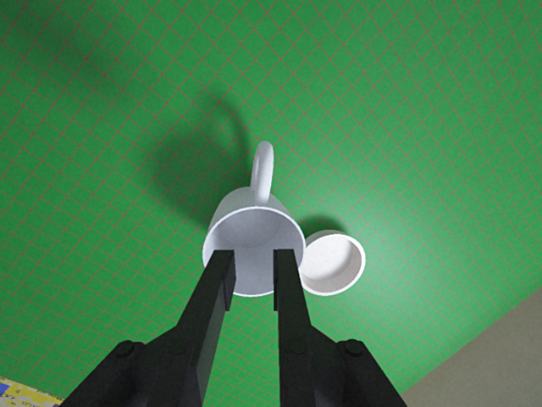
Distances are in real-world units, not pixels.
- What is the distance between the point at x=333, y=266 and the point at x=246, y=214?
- about 108 mm
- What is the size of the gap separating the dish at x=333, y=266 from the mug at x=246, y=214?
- about 21 mm
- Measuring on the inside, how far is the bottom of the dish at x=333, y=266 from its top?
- about 16 mm
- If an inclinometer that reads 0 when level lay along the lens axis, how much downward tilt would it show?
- about 68 deg
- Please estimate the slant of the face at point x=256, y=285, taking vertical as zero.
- about 2 deg
